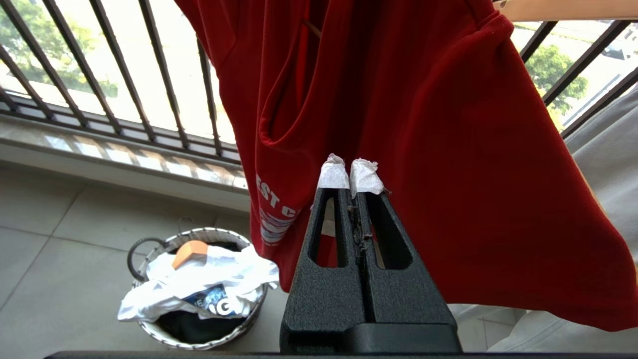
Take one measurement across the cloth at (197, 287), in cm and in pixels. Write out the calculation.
Actual size ≈ 17.0 cm
Edges: (196, 257), (199, 316)
Size in pixels = √((199 − 196)² + (316 − 257)²) = 59 px
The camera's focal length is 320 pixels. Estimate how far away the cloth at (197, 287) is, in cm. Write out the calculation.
Distance from the camera = focal length × actual size ÷ size in pixels = 320 × 17.0 ÷ 59 = 92.2 cm
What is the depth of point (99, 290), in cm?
118.5
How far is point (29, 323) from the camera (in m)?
1.109
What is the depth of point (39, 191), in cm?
136.1
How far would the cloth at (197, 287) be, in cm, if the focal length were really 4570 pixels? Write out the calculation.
Distance from the camera = focal length × actual size ÷ size in pixels = 4570 × 17.0 ÷ 59 = 1316.8 cm
